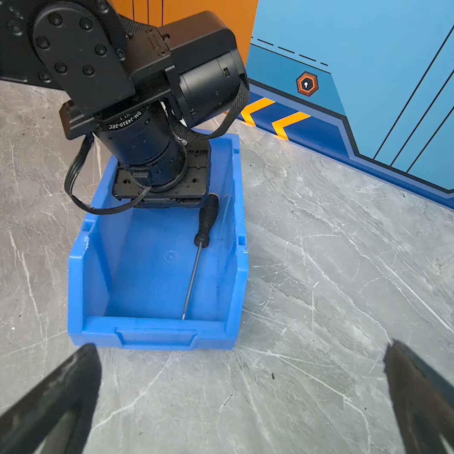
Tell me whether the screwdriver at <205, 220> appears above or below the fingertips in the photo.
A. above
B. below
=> A
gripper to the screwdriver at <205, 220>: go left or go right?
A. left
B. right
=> A
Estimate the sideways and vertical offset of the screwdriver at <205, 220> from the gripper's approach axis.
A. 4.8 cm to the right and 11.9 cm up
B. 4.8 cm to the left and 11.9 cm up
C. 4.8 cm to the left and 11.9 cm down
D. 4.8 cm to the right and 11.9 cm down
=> C
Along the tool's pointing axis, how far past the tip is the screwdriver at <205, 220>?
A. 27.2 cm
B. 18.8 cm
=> A
